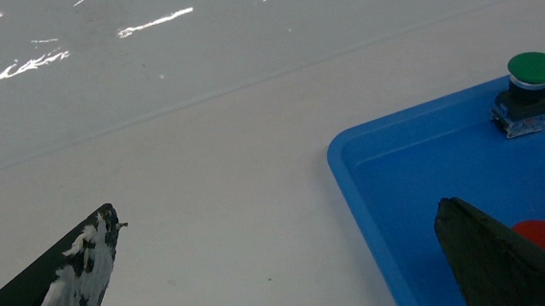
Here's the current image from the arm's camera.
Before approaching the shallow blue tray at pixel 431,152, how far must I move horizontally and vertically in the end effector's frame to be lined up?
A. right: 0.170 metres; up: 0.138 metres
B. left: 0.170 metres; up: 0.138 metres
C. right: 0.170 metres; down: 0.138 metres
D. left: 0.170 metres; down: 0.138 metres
C

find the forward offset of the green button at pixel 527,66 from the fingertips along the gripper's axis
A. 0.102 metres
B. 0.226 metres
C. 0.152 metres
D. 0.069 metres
B

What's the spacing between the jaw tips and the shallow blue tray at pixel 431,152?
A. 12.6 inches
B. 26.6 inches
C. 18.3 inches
A

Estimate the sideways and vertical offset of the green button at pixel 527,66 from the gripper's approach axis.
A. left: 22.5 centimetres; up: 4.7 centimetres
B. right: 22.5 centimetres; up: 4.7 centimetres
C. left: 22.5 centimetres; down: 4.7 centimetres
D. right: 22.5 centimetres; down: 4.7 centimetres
D

